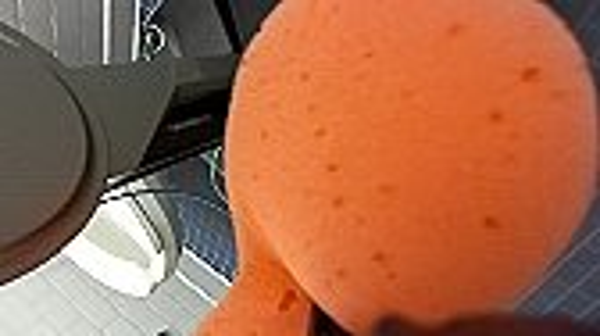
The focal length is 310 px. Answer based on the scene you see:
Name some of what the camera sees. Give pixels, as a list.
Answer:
- orange-red sponge [401, 162]

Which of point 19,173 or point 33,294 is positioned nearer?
point 19,173

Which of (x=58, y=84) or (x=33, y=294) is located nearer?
(x=58, y=84)

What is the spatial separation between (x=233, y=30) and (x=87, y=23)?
77.0 centimetres

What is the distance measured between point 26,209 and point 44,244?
0.018 meters

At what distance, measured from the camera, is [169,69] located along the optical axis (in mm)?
249

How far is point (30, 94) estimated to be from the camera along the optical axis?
0.497 feet

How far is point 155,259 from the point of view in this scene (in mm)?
717

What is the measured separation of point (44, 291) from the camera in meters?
1.097

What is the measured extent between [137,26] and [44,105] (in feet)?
3.537

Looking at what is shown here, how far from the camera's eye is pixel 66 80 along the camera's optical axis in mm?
169

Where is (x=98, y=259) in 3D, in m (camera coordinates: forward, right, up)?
(0.832, -0.518, -0.237)

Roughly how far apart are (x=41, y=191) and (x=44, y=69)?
0.067 meters

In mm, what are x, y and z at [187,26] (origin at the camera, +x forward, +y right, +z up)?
(618, -207, 286)

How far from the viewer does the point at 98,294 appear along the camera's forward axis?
1111mm

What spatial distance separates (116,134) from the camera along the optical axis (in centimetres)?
20.8

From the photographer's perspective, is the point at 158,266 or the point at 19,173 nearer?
the point at 19,173

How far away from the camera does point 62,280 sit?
112.4 cm
